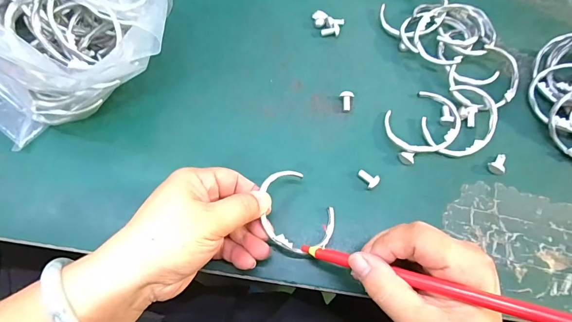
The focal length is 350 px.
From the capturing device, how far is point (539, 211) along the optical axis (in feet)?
0.954

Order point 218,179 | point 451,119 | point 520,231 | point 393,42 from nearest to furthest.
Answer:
point 218,179, point 520,231, point 451,119, point 393,42

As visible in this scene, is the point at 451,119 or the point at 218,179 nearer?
the point at 218,179

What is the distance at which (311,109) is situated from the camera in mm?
325

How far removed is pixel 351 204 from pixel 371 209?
0.017 m

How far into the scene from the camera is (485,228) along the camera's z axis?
28.6cm

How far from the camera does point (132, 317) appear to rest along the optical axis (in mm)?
223

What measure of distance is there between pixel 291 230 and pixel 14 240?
21.9 centimetres

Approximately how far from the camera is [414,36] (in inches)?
13.26

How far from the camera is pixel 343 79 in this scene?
13.21 inches

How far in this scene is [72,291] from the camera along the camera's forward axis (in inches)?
7.88

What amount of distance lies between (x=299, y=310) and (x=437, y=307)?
0.460 feet

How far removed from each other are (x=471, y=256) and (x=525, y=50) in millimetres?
246

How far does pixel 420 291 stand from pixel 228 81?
0.789 feet

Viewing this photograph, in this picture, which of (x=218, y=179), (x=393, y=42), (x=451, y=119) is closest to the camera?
(x=218, y=179)

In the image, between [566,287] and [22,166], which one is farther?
[22,166]

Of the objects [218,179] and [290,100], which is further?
[290,100]

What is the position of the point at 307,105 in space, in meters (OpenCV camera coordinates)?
(0.019, -0.051, 0.327)

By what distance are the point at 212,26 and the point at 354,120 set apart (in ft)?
0.576

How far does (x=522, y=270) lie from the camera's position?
0.894 ft

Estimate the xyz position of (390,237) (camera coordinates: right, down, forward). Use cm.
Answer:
(6.5, 4.8, 22.1)

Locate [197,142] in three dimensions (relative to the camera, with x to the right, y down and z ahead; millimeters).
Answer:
(-78, -16, 315)

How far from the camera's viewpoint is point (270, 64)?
344 millimetres
